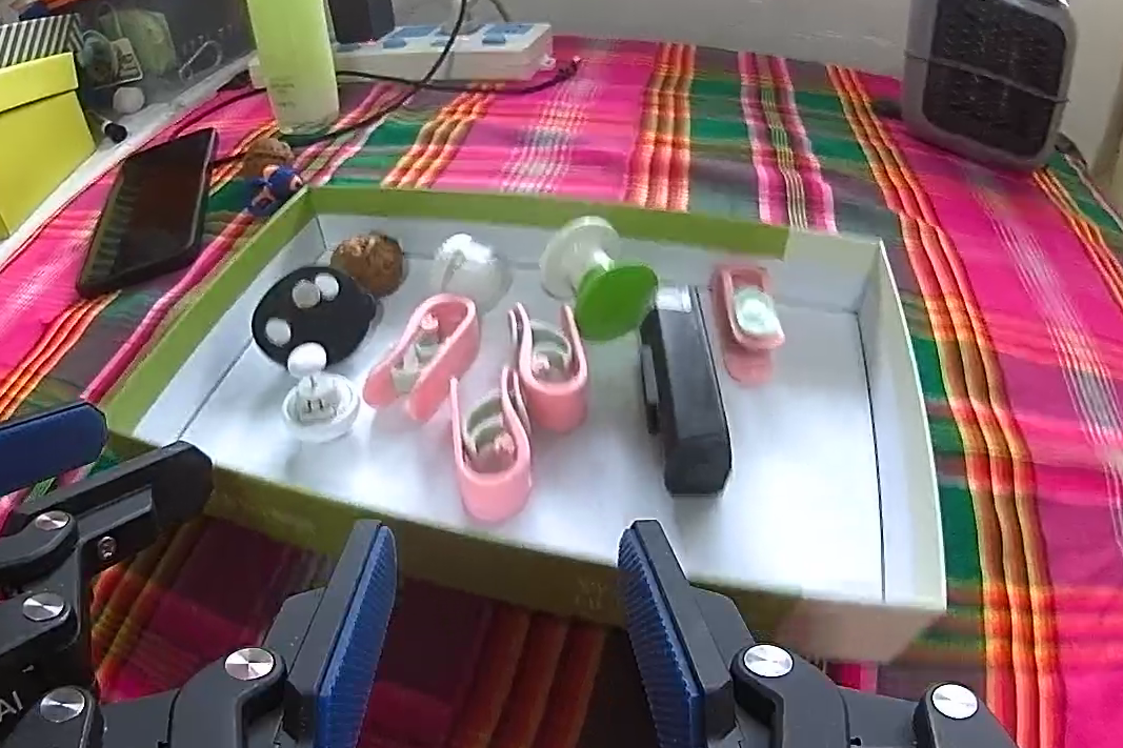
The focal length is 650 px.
Zoomed in at the bottom of this image and scrolling up, which of the pink clip at (438, 347) or the green bottle at (285, 5) comes into view first?
The pink clip
Under the convention that brightness falls off with distance from the lens in a depth image, which object shows up more dimly, the pink clip at (438, 347) or the green bottle at (285, 5)?
The green bottle
Is the sign of range_to(the green bottle at (285, 5)) minus range_to(the pink clip at (438, 347)) positive or negative?
Positive
Scanned at equal distance, which of the green bottle at (285, 5) or the pink clip at (438, 347) would fill more pixels of a time-of-flight sensor's image?
The green bottle
If a claw at its widest opening fit the pink clip at (438, 347) with no room to spare, could it pick up the green bottle at (285, 5)?
No
Is the green bottle at (285, 5) lost if only the left half of the frame is kept?
No
